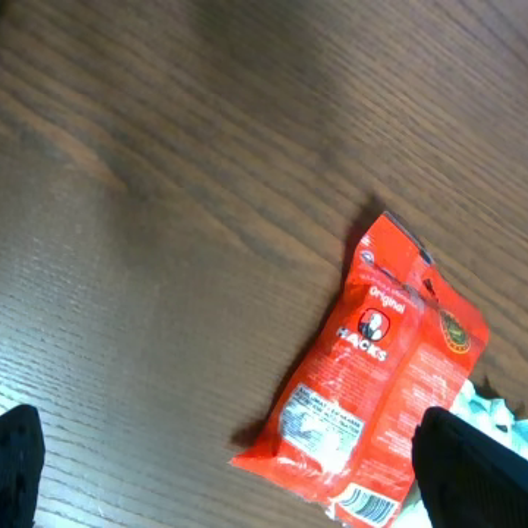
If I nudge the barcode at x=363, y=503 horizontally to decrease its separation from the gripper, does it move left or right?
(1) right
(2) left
2
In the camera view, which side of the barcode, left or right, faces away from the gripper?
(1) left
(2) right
2
